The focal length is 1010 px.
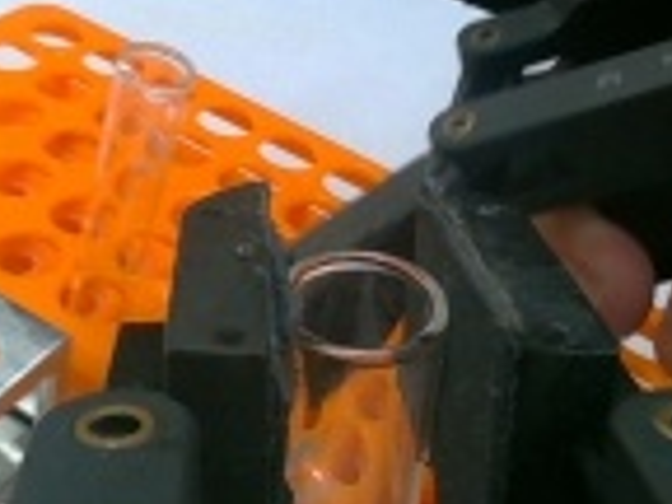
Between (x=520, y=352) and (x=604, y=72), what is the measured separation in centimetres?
8.9

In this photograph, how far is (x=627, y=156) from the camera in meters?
0.155

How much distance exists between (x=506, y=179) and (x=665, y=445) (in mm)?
90

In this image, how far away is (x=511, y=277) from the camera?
91 millimetres

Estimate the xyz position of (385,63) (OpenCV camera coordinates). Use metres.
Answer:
(0.021, -0.086, 0.464)

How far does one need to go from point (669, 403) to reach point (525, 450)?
11mm

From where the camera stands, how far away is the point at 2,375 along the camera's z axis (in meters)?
0.178

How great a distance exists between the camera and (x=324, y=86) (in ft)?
1.432

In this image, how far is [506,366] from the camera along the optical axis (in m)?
0.080

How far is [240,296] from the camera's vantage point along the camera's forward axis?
8.8 centimetres

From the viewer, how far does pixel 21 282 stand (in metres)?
0.230

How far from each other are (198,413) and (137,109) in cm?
12.2

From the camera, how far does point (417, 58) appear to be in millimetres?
477

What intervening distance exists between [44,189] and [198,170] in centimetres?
4.5

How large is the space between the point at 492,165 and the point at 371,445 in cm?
7.8

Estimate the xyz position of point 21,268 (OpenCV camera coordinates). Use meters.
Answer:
(-0.078, 0.004, 0.243)

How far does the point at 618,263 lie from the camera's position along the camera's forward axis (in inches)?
6.37

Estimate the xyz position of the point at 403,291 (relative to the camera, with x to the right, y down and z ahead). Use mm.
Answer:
(6, 4, 100)
